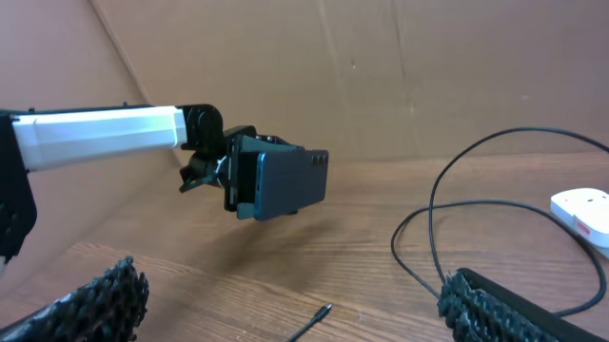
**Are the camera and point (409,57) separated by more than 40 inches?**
Nope.

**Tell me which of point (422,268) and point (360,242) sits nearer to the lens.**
Point (422,268).

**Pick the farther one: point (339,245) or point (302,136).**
Point (302,136).

